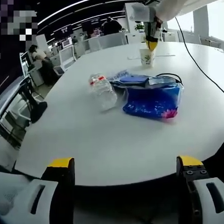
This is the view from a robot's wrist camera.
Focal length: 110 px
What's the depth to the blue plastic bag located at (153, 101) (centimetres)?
23.2 centimetres.
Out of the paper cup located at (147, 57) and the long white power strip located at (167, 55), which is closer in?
The paper cup.
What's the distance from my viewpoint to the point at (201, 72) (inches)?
12.4 inches.
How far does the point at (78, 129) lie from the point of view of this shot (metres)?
0.255 metres.
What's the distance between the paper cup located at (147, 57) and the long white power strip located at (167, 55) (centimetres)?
25.8 centimetres.
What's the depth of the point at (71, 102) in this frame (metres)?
0.353 metres.
